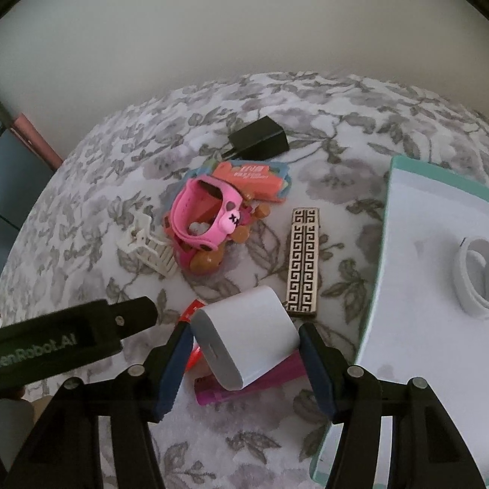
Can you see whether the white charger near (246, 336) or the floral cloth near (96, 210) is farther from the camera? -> In terms of distance to the camera, between the white charger near (246, 336) and the floral cloth near (96, 210) the larger belongs to the floral cloth.
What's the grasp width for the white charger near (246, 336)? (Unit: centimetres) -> Width-wise, the white charger near (246, 336) comes in at 5 cm.
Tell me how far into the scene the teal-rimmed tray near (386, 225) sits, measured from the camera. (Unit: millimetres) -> The teal-rimmed tray near (386, 225) appears at a camera distance of 126 mm.
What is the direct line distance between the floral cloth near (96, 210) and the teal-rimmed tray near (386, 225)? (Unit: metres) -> The distance separating the floral cloth near (96, 210) and the teal-rimmed tray near (386, 225) is roughly 0.35 m.
